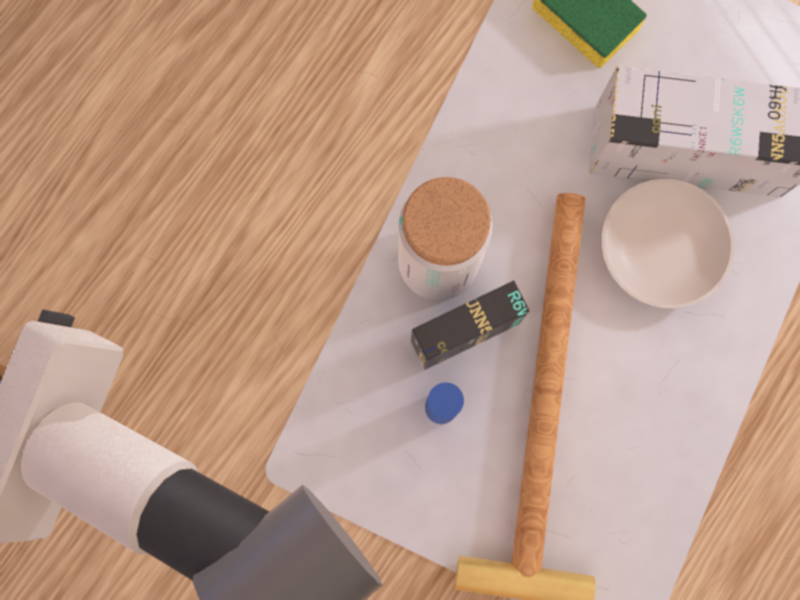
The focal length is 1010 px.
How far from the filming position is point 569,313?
847mm

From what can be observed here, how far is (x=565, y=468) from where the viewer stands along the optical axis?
2.774 feet

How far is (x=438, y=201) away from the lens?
28.81 inches

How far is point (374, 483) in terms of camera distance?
843 millimetres

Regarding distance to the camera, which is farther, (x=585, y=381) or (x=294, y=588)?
(x=585, y=381)

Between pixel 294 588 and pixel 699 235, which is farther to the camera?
pixel 699 235

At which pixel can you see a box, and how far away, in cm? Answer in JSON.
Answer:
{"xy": [469, 325], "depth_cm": 79.1}

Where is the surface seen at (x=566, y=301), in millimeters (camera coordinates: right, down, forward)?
(140, 1, 846)

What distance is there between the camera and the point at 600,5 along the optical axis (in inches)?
34.90

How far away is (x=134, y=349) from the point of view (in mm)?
864

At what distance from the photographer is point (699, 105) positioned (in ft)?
2.64

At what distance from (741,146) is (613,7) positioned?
181 mm

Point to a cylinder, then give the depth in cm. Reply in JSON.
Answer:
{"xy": [444, 403], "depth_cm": 77.5}

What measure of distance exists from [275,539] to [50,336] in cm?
15.5

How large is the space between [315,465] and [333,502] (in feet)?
0.11

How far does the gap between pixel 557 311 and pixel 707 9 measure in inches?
12.61

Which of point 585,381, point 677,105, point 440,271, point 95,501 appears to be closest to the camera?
point 95,501

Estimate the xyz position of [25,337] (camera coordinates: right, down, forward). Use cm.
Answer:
(-18.2, 1.8, 49.1)

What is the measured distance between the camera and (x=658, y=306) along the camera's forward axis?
84.7 cm
